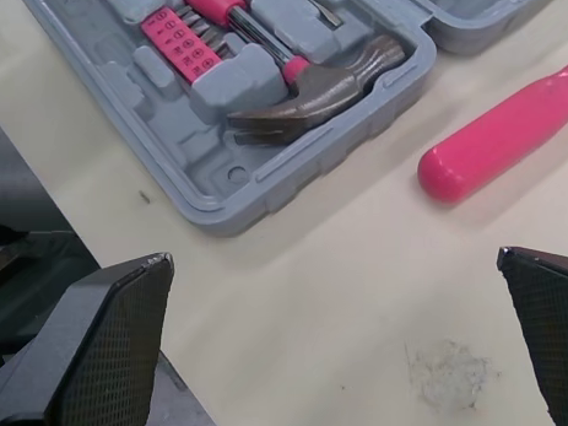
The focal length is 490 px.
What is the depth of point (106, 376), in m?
0.069
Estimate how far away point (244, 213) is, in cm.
17.4
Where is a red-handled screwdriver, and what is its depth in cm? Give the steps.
Pixel: (492, 143)
Endpoints: (539, 80), (567, 122)
Span in the image = sqrt((567 - 539)^2 + (122 - 80)^2) = 50 px
Actual span ≈ 1.9 cm
Depth = focal length * actual span / span in the image = 490 * 1.9 / 50 = 18.6 cm
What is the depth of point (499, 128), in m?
0.173
